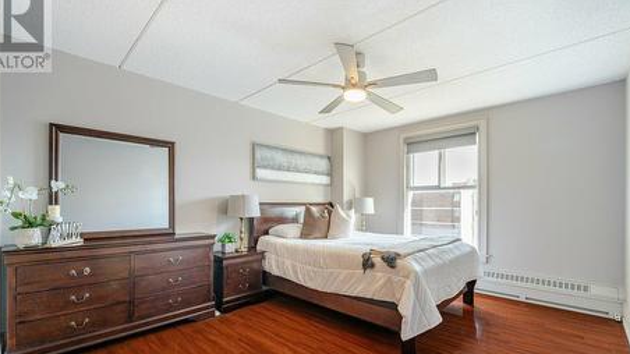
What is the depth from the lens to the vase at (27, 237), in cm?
221.5
